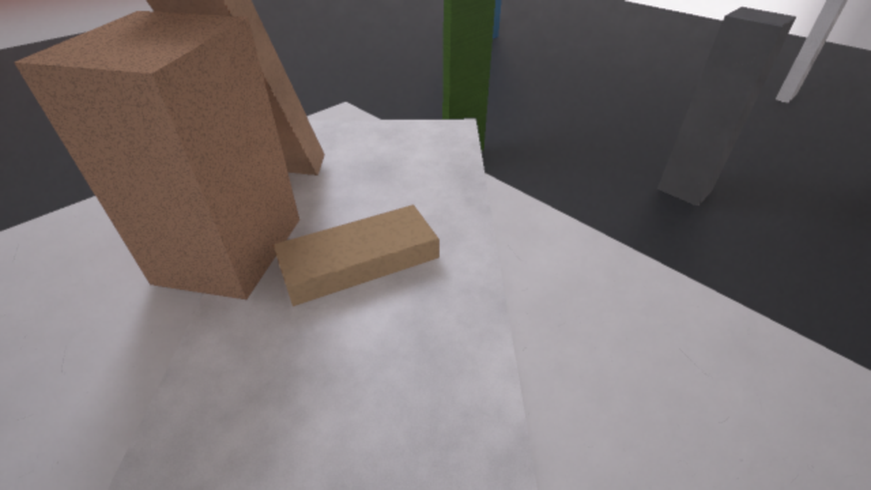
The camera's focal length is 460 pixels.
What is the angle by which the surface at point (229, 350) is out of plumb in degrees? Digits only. 90
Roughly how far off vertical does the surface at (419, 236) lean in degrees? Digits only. 89
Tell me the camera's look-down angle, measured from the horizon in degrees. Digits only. 42
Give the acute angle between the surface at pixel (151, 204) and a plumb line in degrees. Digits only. 0
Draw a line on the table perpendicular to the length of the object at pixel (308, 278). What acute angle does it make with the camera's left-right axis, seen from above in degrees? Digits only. 64
